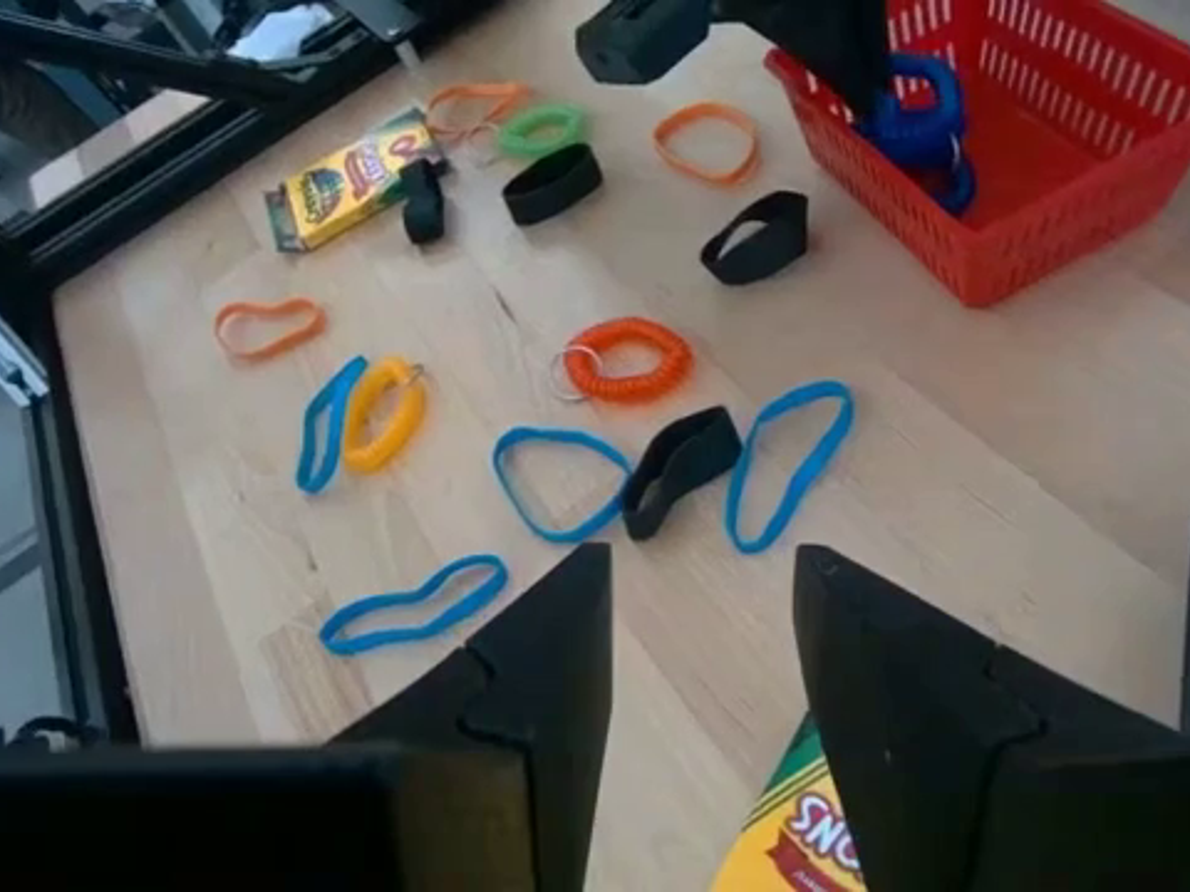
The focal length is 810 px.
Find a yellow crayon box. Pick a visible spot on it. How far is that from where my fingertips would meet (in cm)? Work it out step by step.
Where the fingertips would meet: at (716, 579), depth: about 10.9 cm
Yellow crayon box: at (340, 189), depth: about 48.9 cm
Ahead = object depth - fingertip depth = 48.9 - 10.9 = 38.0 cm
Right of the fingertips: about -19.2 cm
Down from the fingertips: about -17.3 cm
Distance = sqrt(ahead^2 + right^2 + down^2) = sqrt(38.0^2 + (-19.2)^2 + (-17.3)^2) = 46.0 cm
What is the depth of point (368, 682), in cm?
31.0
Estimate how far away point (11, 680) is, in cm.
149.2
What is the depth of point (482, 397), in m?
0.37
